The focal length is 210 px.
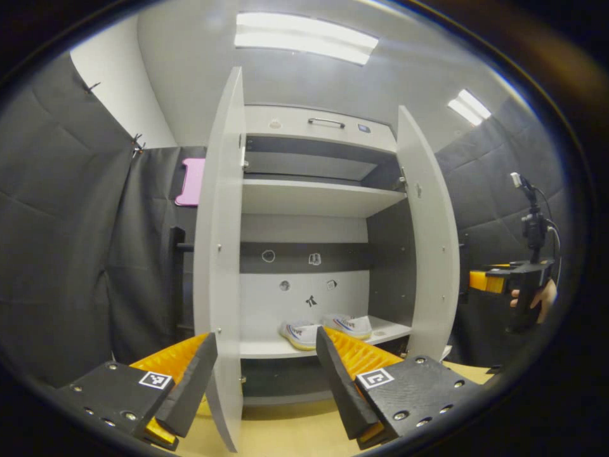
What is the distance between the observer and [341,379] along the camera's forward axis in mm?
73

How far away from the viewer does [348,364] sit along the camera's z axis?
0.090m

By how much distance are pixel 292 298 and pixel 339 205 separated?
37.7cm

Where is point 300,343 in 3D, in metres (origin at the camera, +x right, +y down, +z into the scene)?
(0.003, 0.304, 0.408)

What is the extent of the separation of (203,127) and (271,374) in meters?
3.176

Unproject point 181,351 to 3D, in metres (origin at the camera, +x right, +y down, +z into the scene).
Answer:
(-0.072, 0.090, 0.087)

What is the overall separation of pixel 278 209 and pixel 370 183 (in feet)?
1.275

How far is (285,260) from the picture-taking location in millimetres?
671

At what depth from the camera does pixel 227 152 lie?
22.0 centimetres

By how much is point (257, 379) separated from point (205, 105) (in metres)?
3.017

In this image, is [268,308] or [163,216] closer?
[268,308]

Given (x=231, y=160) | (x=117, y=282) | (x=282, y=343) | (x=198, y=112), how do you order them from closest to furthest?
(x=231, y=160) < (x=282, y=343) < (x=117, y=282) < (x=198, y=112)

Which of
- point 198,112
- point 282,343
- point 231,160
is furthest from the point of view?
point 198,112

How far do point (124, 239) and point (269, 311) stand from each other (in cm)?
80.4

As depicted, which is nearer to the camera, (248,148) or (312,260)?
(248,148)

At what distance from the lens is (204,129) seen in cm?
237.6

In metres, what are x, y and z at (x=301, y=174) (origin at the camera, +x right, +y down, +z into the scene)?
(-0.006, -0.241, 0.783)

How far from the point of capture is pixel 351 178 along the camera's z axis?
81.8cm

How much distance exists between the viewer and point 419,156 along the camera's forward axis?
47.2 centimetres

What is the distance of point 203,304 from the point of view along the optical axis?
142mm

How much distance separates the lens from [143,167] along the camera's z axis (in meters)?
0.872

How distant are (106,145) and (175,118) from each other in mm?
2030
